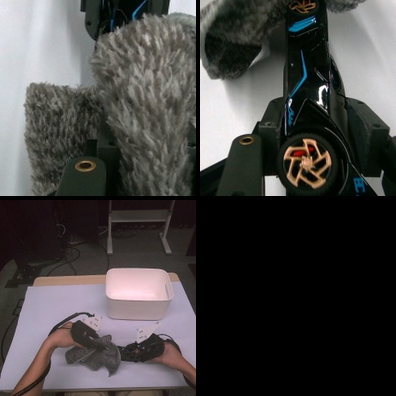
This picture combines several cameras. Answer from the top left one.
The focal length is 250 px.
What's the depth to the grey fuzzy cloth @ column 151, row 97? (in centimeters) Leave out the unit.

7.7

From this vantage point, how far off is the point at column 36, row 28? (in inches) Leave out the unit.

9.1

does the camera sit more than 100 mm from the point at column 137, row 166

No.

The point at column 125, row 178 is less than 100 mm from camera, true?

Yes.

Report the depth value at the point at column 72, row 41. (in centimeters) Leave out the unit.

22.5

